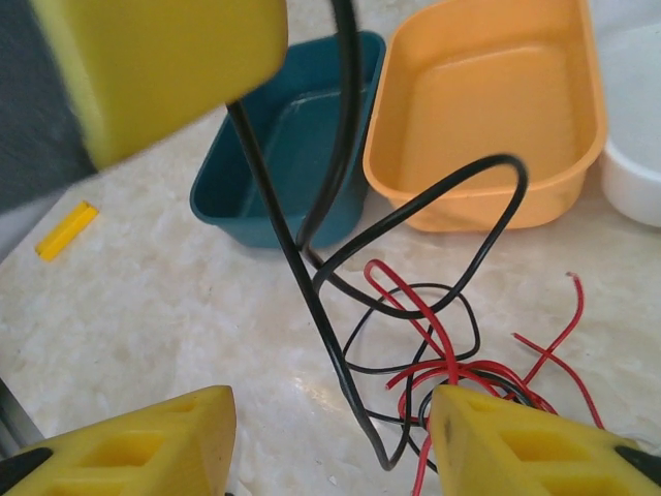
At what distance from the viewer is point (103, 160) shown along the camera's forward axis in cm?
6.2

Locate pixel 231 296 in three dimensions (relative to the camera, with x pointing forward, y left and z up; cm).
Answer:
(38.3, 9.3, -4.1)

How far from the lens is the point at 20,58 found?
5.2 centimetres

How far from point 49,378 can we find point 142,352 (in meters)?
0.118

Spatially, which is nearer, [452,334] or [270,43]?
[270,43]

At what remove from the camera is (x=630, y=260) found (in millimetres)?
270

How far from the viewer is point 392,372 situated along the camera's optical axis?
11.40 inches

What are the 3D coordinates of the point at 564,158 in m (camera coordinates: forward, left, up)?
(0.318, -0.185, 0.074)

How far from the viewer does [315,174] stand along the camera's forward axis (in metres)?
0.421

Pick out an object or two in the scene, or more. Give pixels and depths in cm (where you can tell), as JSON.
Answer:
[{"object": "thin black bendy wire", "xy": [352, 102]}, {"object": "red cable", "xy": [440, 331]}, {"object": "tabletop", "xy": [154, 310], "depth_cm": 41.2}, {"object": "thin red bendy wire", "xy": [452, 364]}]

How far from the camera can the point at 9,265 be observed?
22.22 inches

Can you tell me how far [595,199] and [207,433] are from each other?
0.324 m

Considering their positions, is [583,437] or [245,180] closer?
[583,437]

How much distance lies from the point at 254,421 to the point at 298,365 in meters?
0.053

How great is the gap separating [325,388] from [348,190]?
0.499 feet

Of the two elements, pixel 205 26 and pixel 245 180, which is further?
pixel 245 180

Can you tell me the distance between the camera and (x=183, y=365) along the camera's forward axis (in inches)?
14.27

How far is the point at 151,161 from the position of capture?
0.567m
